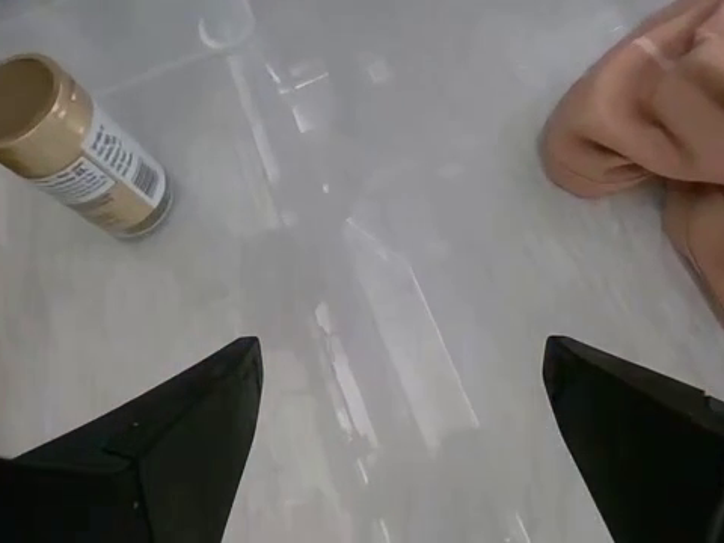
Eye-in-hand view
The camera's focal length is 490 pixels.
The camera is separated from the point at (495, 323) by 273 mm.
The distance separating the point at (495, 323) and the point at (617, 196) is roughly 105 mm.
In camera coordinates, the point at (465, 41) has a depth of 346 mm.
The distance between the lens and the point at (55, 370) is 314 mm.
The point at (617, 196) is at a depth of 285 mm.
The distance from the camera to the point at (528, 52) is 333 mm.
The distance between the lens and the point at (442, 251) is 294 mm.
